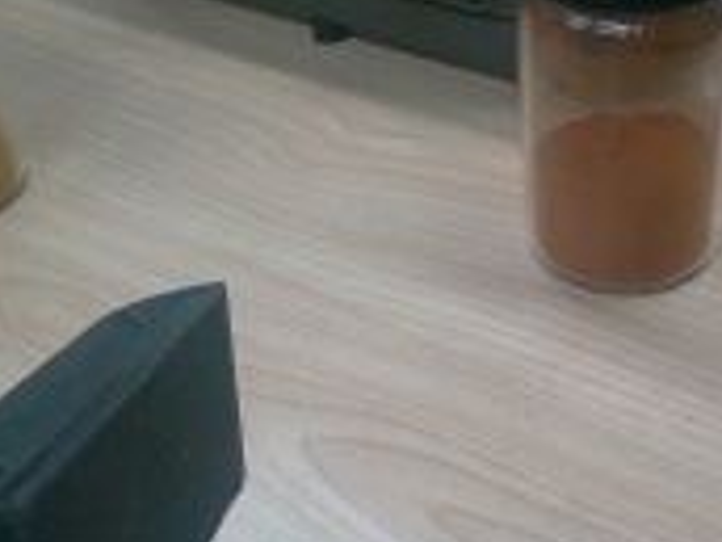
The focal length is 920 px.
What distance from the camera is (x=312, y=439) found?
241mm

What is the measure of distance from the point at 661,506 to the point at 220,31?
1.026 ft

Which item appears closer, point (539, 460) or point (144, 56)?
point (539, 460)

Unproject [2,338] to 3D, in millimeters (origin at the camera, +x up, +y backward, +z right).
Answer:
(-19, -283, -99)

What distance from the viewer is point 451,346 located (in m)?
0.258

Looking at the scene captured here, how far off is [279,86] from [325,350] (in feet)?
0.528

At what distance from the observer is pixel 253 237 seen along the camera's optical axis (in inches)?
12.23

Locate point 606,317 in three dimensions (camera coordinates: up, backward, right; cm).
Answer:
(-1.3, -25.7, 7.1)

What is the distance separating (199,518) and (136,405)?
0.68 inches

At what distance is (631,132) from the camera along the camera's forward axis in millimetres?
229

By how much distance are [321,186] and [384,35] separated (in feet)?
0.334

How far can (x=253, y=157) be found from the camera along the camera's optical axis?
13.73 inches

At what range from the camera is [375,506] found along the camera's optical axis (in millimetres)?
221

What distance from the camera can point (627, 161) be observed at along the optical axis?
0.769ft

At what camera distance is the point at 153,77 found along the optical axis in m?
0.406

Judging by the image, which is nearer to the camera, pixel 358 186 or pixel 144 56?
pixel 358 186

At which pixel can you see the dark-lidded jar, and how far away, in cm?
[627,77], 21.9 cm

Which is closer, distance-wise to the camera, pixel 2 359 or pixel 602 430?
pixel 602 430
